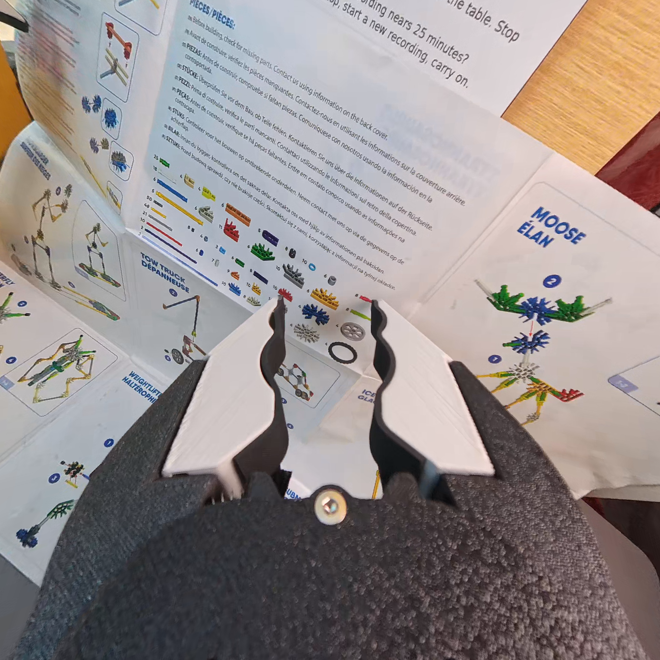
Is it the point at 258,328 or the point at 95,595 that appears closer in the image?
the point at 95,595

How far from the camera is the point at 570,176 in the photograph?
105 mm

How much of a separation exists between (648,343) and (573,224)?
2.58 inches

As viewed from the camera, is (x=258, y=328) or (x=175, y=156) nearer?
(x=258, y=328)

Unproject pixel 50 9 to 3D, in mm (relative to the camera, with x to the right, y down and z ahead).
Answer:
(-176, -202, 174)

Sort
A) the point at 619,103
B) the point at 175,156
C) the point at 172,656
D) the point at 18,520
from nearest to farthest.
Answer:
the point at 172,656
the point at 619,103
the point at 175,156
the point at 18,520

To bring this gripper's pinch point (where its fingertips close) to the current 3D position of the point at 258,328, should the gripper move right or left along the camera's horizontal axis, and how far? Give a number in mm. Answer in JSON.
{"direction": "left", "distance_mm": 28}

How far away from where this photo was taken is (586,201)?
0.106 metres

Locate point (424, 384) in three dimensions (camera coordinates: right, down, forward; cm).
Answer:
(2.9, 1.7, 8.4)

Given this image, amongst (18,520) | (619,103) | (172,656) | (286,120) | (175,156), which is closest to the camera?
(172,656)

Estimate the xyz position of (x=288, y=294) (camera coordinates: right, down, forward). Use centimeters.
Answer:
(-2.5, -2.2, 16.9)

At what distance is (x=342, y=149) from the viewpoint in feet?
0.435

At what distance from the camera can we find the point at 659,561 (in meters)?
0.583

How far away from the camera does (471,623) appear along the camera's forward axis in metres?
0.039

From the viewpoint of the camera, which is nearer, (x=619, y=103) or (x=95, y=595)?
(x=95, y=595)

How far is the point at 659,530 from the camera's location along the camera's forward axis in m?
0.651

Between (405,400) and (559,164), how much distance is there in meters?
0.109

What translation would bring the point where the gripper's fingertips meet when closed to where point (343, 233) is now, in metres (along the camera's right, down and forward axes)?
(0.007, -0.035, -0.010)

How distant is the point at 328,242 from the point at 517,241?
86 millimetres

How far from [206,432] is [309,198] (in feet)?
0.399

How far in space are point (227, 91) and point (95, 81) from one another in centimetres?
10.0

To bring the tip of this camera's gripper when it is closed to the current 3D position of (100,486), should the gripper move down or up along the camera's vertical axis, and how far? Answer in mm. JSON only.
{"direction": "down", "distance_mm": 48}

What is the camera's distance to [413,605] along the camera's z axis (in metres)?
0.041

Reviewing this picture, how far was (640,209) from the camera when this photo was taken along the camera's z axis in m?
0.102

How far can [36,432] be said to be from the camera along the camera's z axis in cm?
22.9

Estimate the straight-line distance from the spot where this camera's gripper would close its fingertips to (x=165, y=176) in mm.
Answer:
133

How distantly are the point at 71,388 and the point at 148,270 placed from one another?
0.483ft
